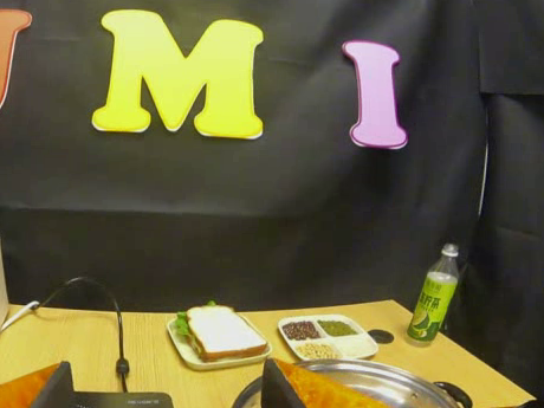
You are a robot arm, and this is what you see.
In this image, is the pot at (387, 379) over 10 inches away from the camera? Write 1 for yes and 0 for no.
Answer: 1
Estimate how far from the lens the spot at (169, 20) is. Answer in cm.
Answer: 61.8 centimetres.
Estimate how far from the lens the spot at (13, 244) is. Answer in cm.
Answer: 55.3 centimetres.
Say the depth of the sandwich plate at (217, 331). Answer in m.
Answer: 0.513 metres.
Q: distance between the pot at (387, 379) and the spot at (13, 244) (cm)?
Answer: 64.3 centimetres.
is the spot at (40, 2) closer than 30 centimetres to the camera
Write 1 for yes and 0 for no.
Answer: 0
